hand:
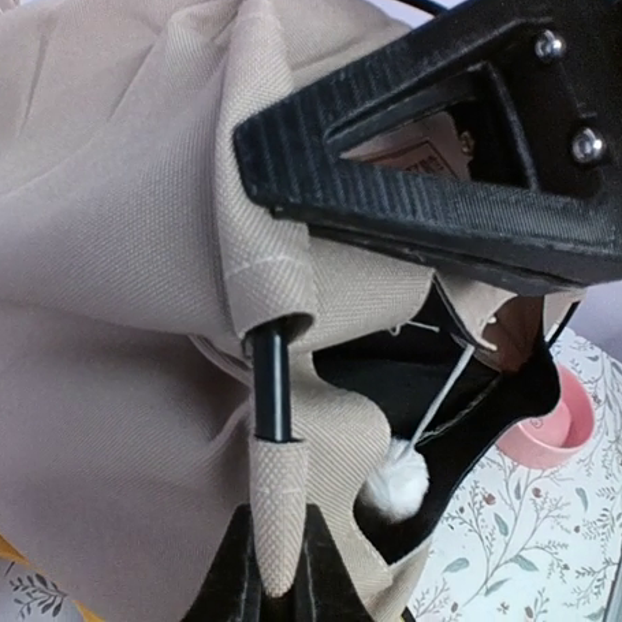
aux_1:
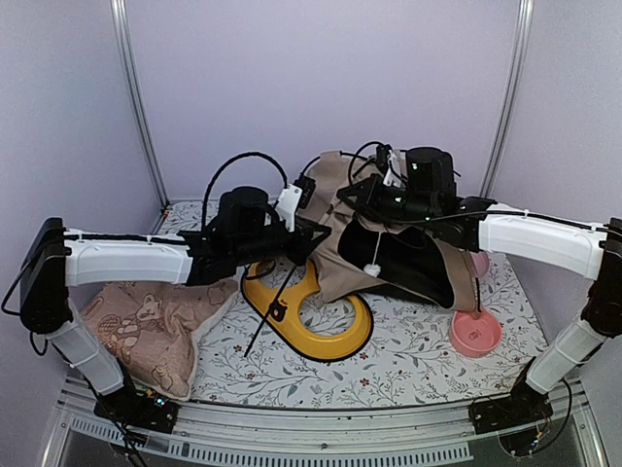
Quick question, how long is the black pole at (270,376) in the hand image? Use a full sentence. The physical length of the black pole at (270,376) in the hand image comes to roughly 19 millimetres.
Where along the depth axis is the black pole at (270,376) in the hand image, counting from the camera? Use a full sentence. As far as I can tell, the black pole at (270,376) in the hand image is 72 millimetres from the camera.
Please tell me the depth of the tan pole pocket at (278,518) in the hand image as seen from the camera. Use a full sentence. Relative to the camera, the tan pole pocket at (278,518) in the hand image sits at a depth of 67 millimetres.
